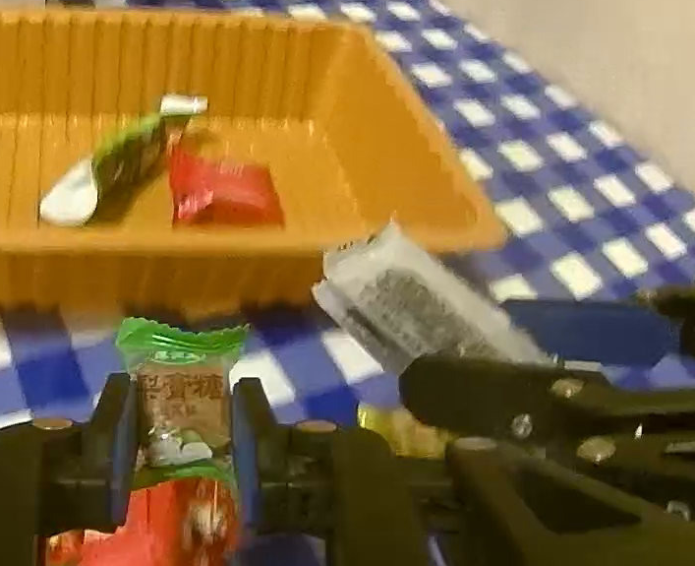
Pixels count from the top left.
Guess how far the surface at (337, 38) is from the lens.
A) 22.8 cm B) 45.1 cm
B
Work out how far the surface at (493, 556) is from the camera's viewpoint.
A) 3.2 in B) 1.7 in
A
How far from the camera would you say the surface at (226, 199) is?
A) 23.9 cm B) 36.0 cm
B
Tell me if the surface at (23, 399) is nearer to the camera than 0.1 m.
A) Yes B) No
B
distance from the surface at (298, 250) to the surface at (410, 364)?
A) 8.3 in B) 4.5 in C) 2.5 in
B
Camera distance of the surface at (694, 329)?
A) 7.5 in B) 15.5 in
A
